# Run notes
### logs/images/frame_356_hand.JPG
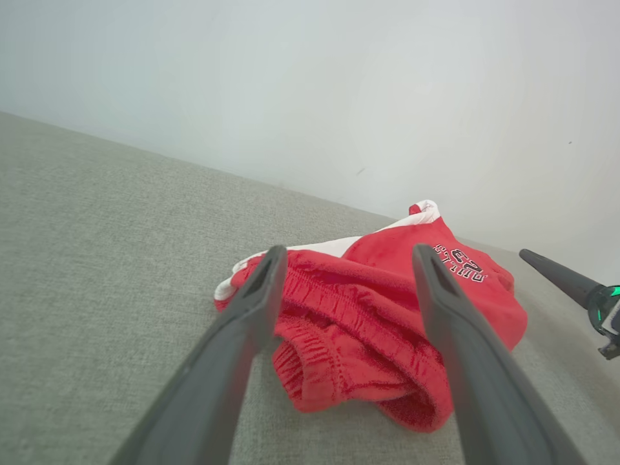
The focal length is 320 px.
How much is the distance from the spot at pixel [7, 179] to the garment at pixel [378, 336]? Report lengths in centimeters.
26.9
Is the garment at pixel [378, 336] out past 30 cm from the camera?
no
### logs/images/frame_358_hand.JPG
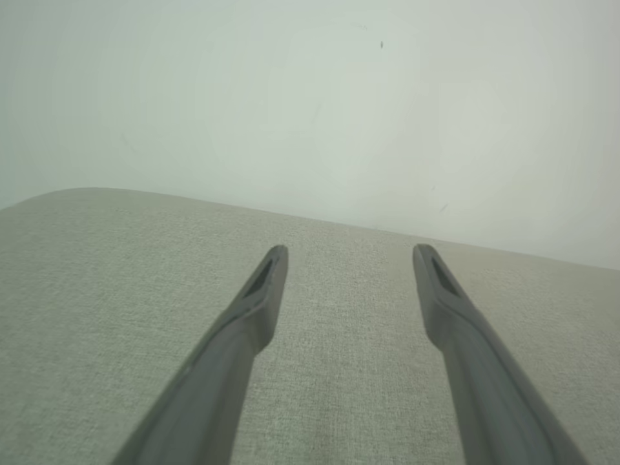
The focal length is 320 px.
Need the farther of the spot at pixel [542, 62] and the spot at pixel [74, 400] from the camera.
spot at pixel [542, 62]
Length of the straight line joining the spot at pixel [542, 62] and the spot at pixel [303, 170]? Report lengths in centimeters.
43.6
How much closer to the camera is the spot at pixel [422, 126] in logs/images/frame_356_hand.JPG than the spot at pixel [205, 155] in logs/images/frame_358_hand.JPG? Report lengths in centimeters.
8.0
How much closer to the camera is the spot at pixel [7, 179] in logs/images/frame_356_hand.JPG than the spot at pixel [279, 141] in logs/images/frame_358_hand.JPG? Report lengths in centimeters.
33.8
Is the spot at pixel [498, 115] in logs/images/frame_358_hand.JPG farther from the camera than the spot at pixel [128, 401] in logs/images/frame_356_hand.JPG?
yes
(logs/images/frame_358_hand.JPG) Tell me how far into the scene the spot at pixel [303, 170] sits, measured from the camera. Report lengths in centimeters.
58.4
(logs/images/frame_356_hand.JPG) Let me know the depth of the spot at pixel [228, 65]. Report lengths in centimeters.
44.1
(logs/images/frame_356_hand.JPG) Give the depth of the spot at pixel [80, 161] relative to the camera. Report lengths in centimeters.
27.7
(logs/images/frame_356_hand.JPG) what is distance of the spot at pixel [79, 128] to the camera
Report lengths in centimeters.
46.5
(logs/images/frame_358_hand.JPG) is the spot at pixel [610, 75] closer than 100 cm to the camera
yes
